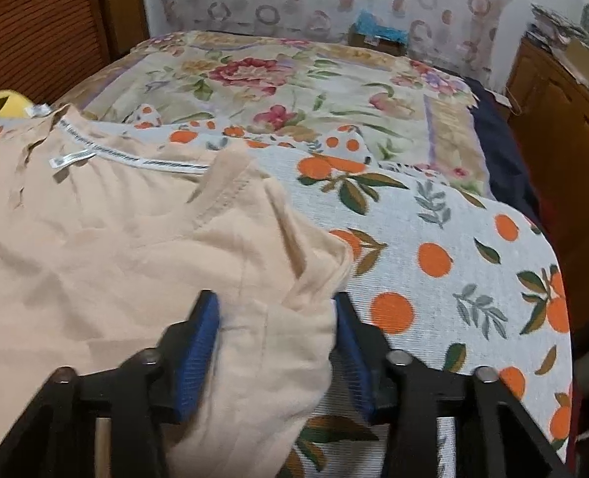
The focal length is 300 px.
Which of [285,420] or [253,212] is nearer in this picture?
[285,420]

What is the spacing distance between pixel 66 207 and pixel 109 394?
0.14 meters

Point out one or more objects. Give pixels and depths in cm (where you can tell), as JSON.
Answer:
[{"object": "floral bedspread", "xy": [277, 84], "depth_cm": 75.6}, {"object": "peach T-shirt", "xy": [79, 257], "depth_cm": 12.8}, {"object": "yellow plush toy", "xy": [9, 106]}, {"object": "orange-print cloth", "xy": [450, 257]}]

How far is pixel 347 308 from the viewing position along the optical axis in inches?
4.17

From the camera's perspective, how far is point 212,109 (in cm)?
64.0

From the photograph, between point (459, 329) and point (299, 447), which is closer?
point (299, 447)

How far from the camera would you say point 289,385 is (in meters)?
0.10

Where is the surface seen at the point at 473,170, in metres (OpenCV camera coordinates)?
(0.390, -0.142, 0.573)

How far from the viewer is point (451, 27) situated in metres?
1.22

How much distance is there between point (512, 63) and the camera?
1.24m

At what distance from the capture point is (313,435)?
99mm

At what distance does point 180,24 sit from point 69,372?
2.21m

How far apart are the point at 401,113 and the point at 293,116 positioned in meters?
0.28

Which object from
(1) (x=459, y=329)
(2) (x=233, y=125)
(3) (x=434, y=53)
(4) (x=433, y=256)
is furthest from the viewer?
(3) (x=434, y=53)

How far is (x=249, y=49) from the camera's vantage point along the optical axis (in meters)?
0.94

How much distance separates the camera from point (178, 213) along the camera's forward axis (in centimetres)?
14.8

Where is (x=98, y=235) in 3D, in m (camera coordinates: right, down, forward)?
(-0.104, -0.001, 0.139)

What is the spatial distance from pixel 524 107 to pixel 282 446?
6.236 ft
